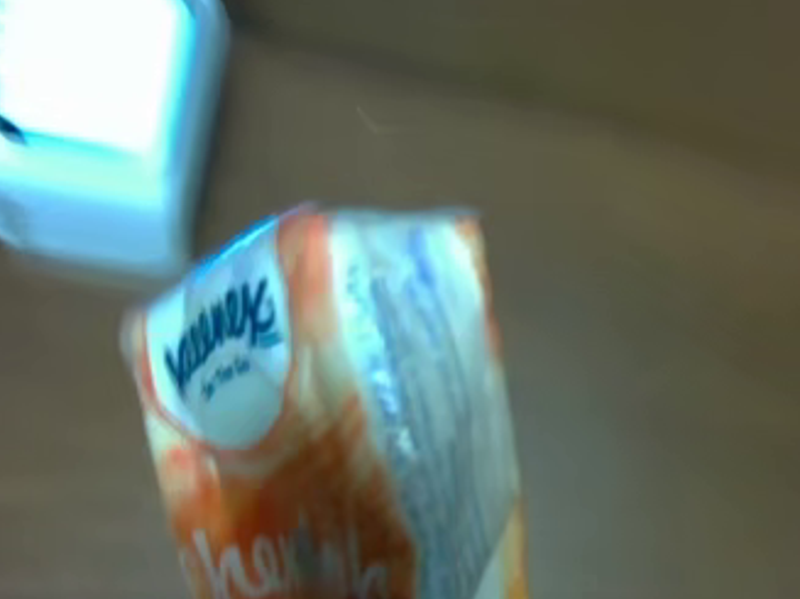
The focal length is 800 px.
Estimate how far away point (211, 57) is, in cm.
35.6
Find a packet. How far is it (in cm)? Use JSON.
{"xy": [316, 360], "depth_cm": 8.8}
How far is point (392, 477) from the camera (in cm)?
8.9
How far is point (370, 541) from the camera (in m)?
0.091
